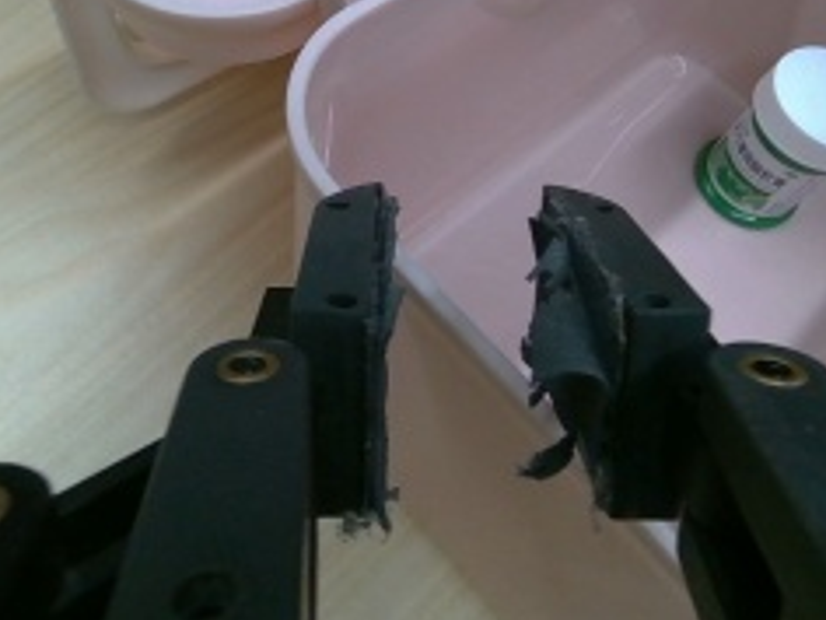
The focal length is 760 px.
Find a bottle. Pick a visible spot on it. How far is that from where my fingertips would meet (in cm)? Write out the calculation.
Where the fingertips would meet: pixel (463, 264), depth ≈ 11.4 cm
Bottle: pixel (817, 120), depth ≈ 22.9 cm
Ahead = object depth − fingertip depth = 22.9 − 11.4 = 11.5 cm
Right of the fingertips ≈ 11.7 cm
Down from the fingertips ≈ -3.6 cm
Distance = √(ahead² + right² + down²) = √(11.5² + 11.7² + (-3.6)²) = 16.8 cm
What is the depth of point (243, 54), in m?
0.142
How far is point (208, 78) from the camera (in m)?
0.273
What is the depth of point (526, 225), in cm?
26.4
